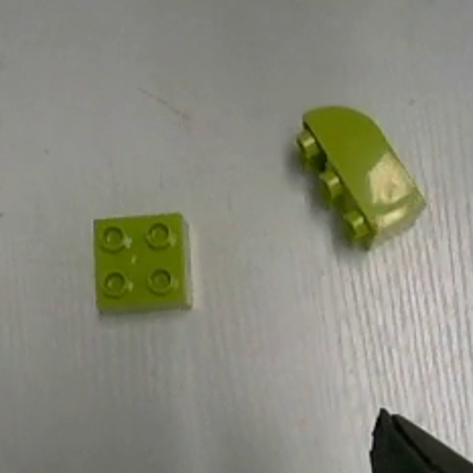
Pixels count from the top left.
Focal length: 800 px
how long is the thing, the yellow-green lego located at (368, 185)
Options: 4.8 centimeters | 1.4 centimeters | 2.6 centimeters | 8.9 centimeters
=> 4.8 centimeters
how far away is the yellow-green lego located at (368, 185) from the camera in this shot
Options: 25.9 centimeters | 7.0 centimeters | 3.7 centimeters | 13.5 centimeters
=> 25.9 centimeters
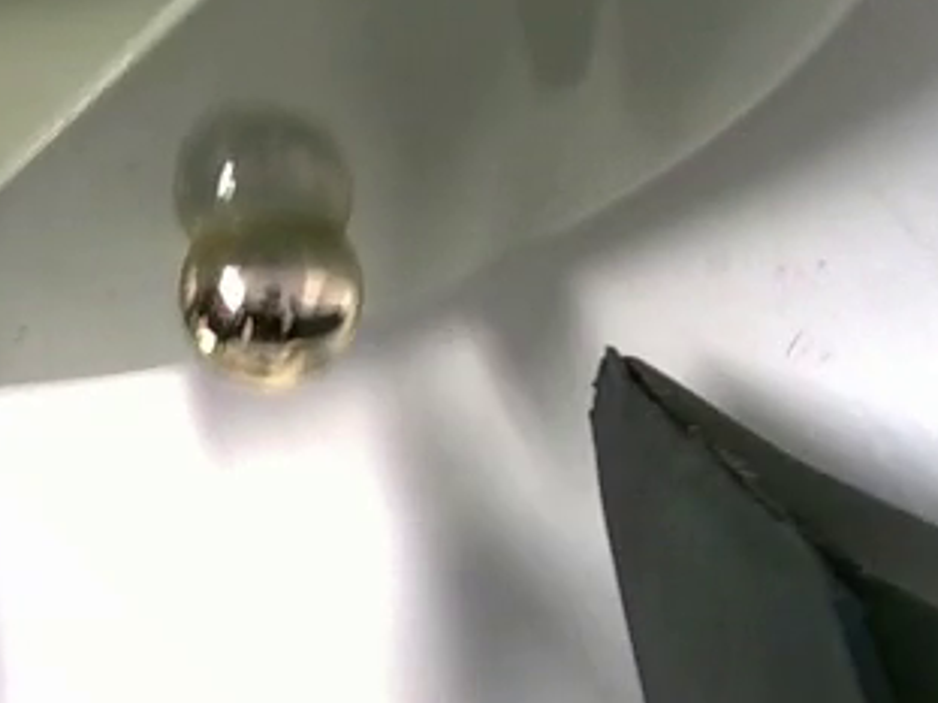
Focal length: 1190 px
how far away is the small knob located at (266, 285) from the camera in this shot
Options: 13.8 centimeters | 23.9 centimeters
=> 13.8 centimeters
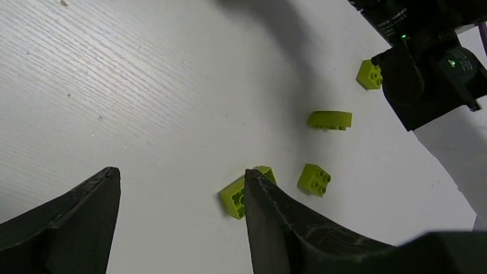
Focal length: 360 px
how far away is the yellow-green lego located at (314, 178) from the camera in this shot
Options: 89.5 centimeters | 45.2 centimeters
=> 45.2 centimeters
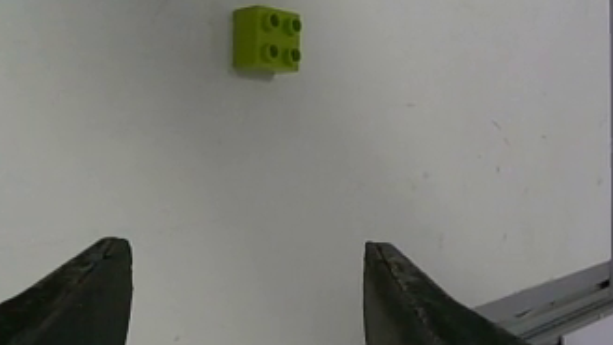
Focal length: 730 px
how far away is the square yellow-green brick from the camera in this shot
Options: 37.9 centimeters | 70.8 centimeters
=> 37.9 centimeters
